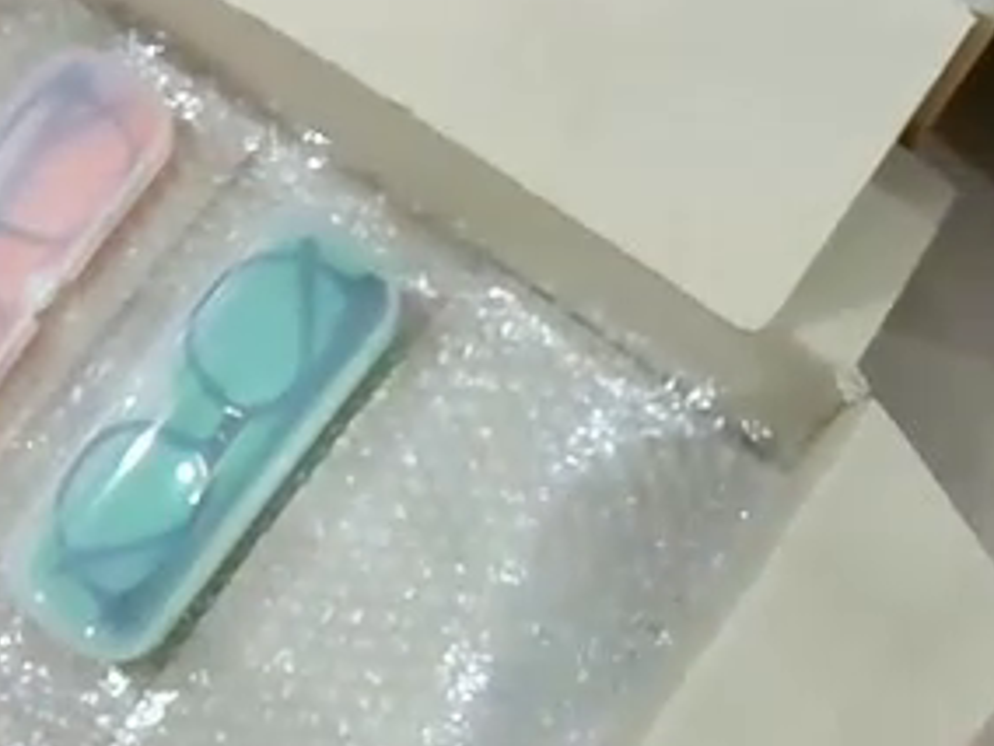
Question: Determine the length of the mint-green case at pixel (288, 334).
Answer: Around 15.9 centimetres.

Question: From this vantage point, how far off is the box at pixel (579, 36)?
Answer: Around 35.5 centimetres.

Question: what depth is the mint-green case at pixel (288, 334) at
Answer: Around 39.4 centimetres.

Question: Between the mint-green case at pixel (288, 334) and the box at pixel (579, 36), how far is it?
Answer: Around 13.1 centimetres.

